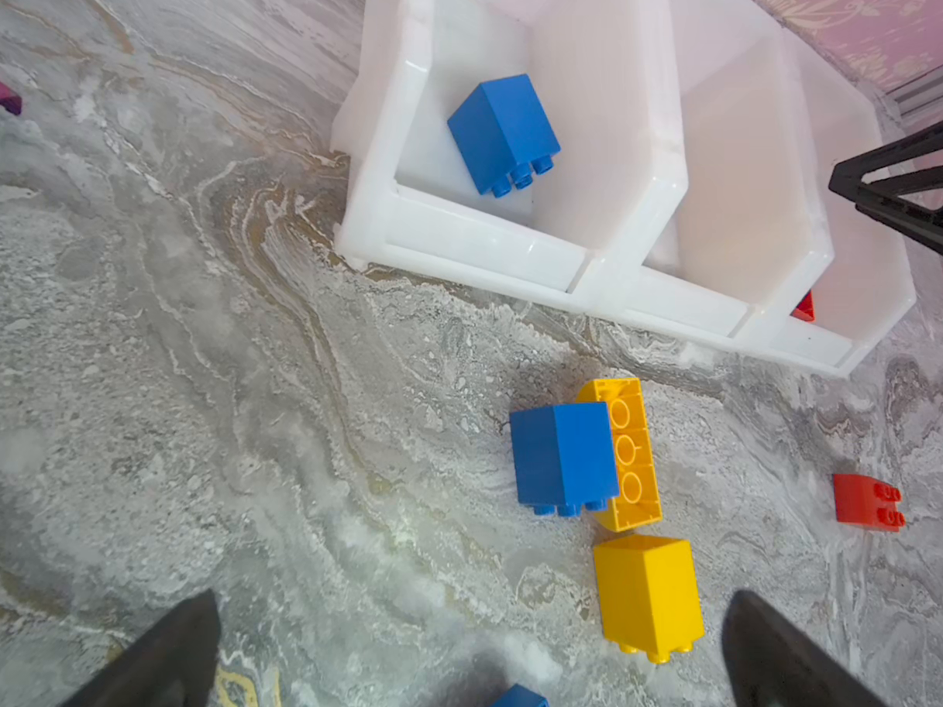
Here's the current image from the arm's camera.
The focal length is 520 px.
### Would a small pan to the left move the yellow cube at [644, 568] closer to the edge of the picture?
yes

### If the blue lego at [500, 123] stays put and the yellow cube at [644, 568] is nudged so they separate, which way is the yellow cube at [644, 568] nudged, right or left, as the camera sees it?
right

